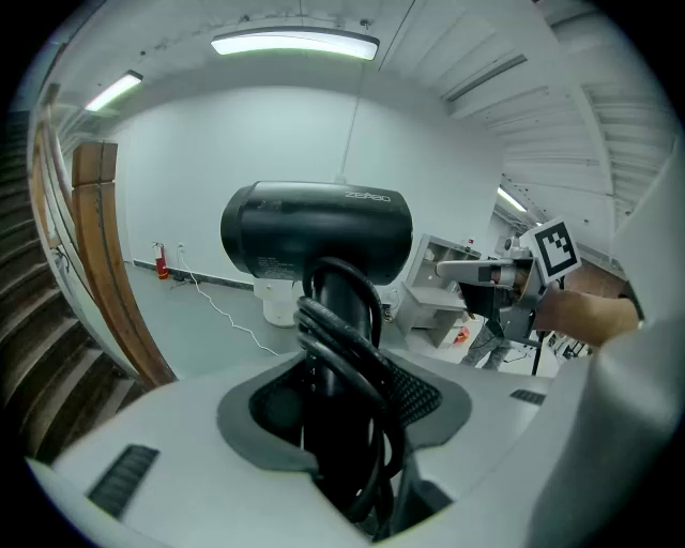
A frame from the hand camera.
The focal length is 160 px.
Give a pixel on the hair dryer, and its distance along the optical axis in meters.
x=317, y=231, 0.11 meters
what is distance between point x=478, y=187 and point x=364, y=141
1.44 meters or so.
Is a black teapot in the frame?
no
